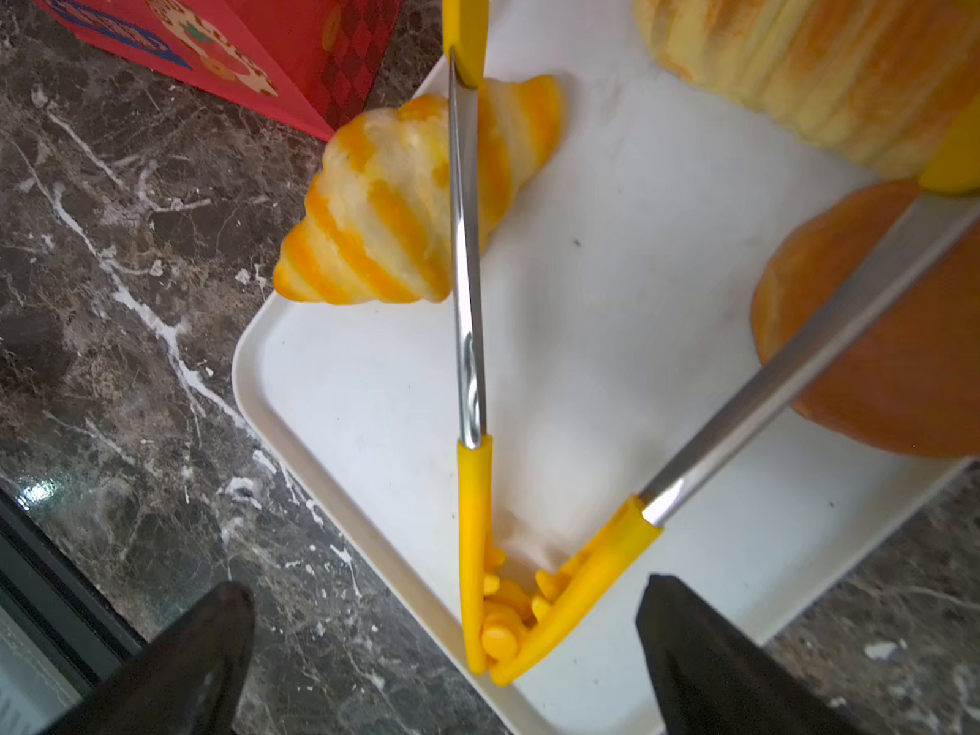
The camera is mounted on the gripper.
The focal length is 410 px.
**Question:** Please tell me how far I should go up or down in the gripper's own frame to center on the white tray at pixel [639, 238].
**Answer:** The TCP, moving up or down in the tool frame to center on the white tray at pixel [639, 238], needs to go 5.2 cm up.

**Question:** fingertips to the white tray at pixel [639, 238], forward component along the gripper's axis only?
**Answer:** The white tray is 13.4 cm ahead.

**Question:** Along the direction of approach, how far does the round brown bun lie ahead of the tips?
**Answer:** I'd say 6.0 cm.

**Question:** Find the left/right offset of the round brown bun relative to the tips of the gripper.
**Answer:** For the round brown bun: 16.4 cm to the right.

